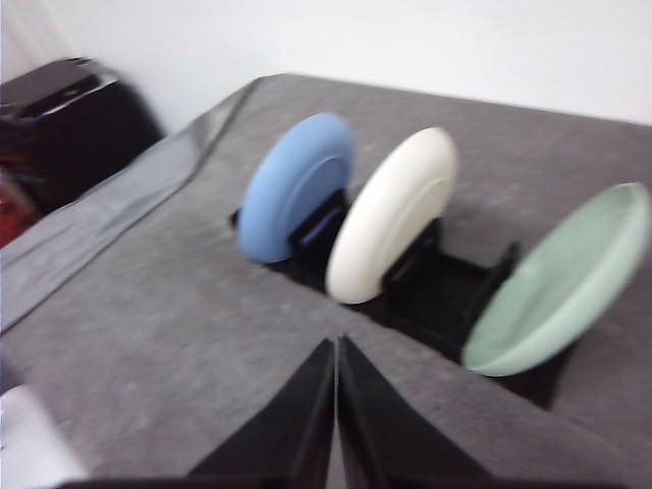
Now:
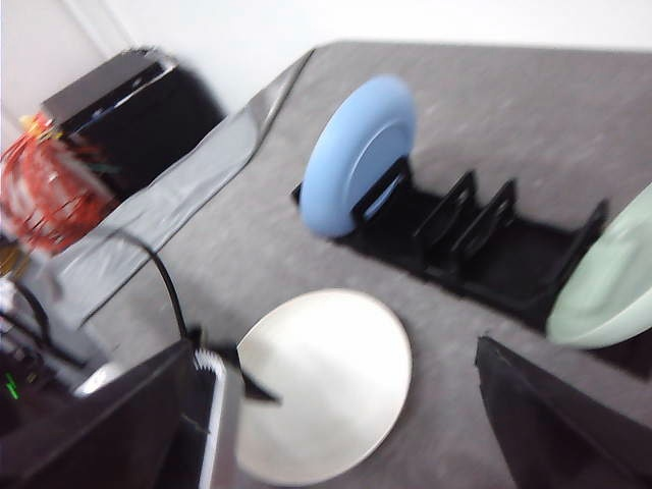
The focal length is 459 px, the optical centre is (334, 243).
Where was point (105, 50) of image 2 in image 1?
[39, 55]
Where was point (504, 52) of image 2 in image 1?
[437, 101]
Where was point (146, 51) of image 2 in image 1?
[84, 61]
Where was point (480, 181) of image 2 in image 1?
hidden
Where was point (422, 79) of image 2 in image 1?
[362, 118]
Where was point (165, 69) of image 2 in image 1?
[103, 82]
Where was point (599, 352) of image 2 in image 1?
[508, 382]
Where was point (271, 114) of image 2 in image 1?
[213, 138]
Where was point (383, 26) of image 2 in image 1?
[328, 65]
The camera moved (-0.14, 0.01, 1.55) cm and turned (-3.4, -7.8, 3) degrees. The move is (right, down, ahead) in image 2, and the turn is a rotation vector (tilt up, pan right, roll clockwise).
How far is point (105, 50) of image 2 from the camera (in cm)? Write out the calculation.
In image 1: (39, 55)
Lens distortion: small
Without the rotation = (39, 55) rotated by (3.4, 7.8, -3) degrees = (106, 51)
Shift in x = 106 - 105 = 1 px, too small to triangulate
Estimated depth ≈ 214.8 cm
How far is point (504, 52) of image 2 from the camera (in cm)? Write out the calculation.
In image 1: (437, 101)
Lens distortion: small
Without the rotation = (437, 101) rotated by (3.4, 7.8, -3) degrees = (499, 57)
Shift in x = 499 - 504 = -5 px, too small to triangulate
Estimated depth ≈ 77.7 cm
